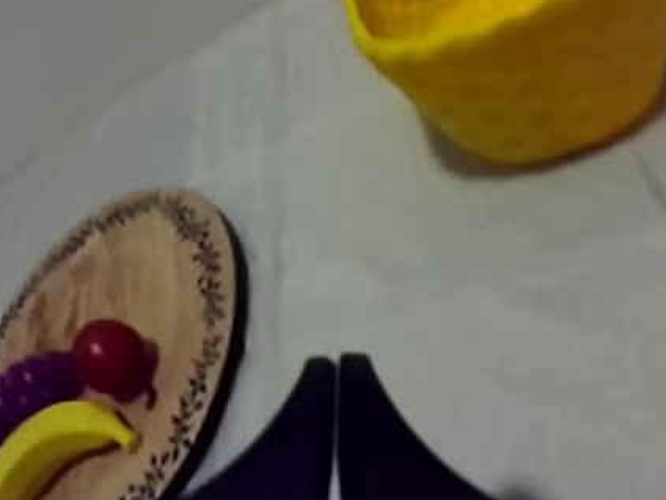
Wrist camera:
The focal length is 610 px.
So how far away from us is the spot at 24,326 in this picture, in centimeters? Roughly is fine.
Around 48 cm.

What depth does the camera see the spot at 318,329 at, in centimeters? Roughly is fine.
Around 33 cm.

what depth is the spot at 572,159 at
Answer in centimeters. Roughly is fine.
Around 31 cm.

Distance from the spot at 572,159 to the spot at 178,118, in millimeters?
Around 378 mm.

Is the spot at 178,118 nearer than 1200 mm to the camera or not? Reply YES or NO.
YES.

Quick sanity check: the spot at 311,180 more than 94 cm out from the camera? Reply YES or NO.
NO.

